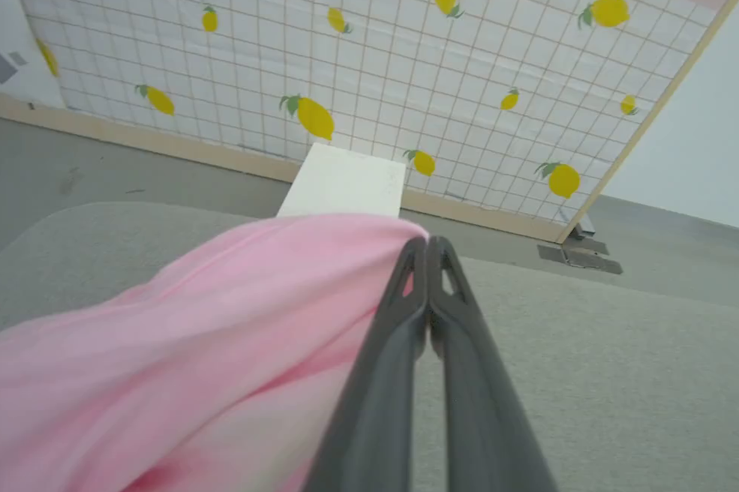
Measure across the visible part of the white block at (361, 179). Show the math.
Actual size ≈ 22.9 cm
Opposite edges: (295, 179), (404, 179)
Size in pixels = 404 - 295 = 109 px
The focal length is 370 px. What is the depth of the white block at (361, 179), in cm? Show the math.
Distance from the camera = focal length * actual size / size in pixels = 370 * 22.9 / 109 = 77.7 cm
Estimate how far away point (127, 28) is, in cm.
66.6
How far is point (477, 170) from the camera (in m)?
0.853
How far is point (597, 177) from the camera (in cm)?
84.3
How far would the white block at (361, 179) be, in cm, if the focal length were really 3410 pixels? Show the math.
Distance from the camera = focal length * actual size / size in pixels = 3410 * 22.9 / 109 = 716.4 cm
